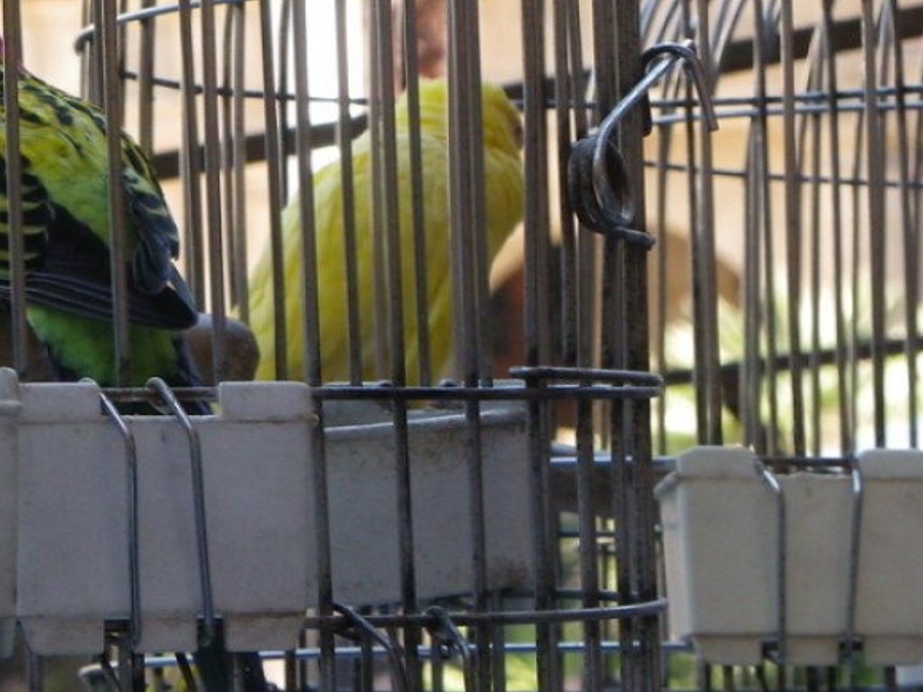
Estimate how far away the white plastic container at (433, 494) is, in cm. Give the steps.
Endpoints: (328, 505), (533, 505)
Physical span: about 18.3 cm
Apparent span = 533 - 328 = 205 px
Focal length: about 4860 px
Distance from the camera = focal length * physical span / apparent span = 4860 * 18.3 / 205 = 433.8 cm
